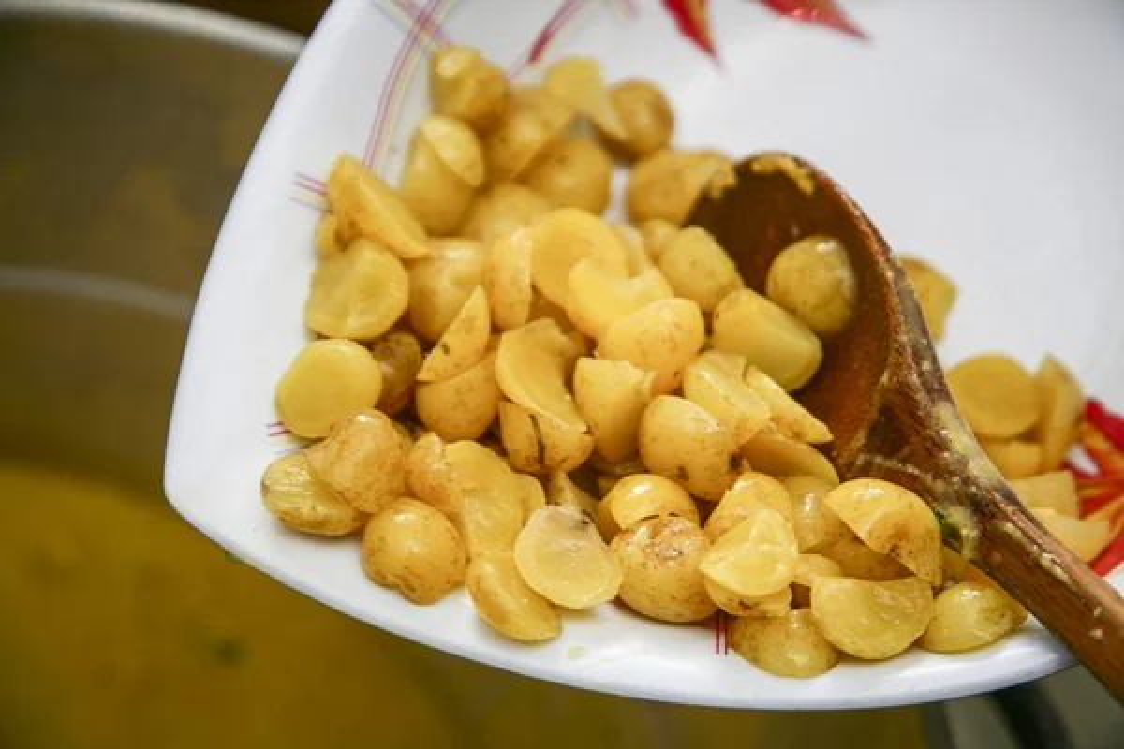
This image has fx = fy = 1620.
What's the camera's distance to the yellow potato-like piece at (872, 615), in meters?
0.405 meters
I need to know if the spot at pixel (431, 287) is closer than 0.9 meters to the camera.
yes
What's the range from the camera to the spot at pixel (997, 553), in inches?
16.3 inches
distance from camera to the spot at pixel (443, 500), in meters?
0.421 meters
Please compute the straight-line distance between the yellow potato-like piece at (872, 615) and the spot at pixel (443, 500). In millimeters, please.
113 millimeters
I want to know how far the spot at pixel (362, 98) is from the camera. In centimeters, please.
46.8 centimeters
